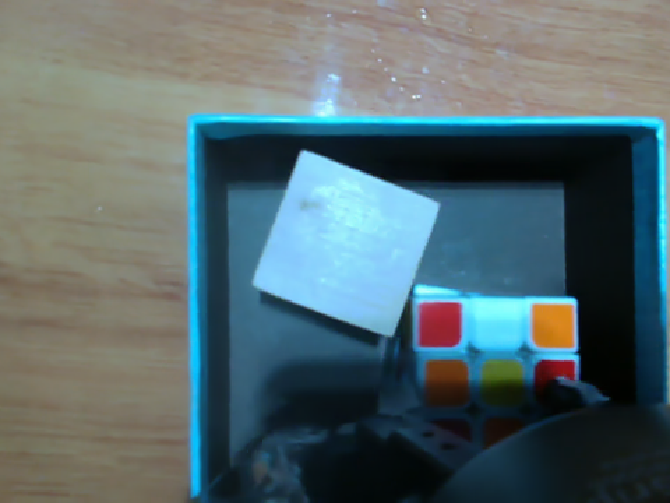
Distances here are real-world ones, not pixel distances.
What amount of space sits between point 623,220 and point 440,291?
0.242ft

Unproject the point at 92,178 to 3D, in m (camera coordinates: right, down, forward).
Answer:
(-0.098, -0.030, 0.263)

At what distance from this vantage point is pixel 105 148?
26.3cm

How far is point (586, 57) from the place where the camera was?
267 millimetres

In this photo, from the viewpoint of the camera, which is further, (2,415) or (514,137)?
(2,415)

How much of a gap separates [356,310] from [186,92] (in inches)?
4.88

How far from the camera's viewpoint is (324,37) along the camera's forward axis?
265 millimetres

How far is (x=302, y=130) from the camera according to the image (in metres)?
0.205

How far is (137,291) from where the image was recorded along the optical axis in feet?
0.863

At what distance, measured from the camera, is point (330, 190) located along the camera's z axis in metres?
0.205

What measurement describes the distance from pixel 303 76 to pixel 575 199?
123mm

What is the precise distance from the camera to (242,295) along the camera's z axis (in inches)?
10.17

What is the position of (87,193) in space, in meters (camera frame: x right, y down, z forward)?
(-0.100, -0.023, 0.263)

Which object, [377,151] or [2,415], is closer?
[377,151]

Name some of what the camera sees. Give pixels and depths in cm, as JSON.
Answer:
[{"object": "plain pale cube", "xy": [345, 241], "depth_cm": 20.4}, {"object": "puzzle cube", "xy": [494, 354], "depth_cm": 18.9}]

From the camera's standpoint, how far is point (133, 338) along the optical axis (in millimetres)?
263

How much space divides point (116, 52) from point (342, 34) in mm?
92

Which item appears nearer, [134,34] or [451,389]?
[451,389]
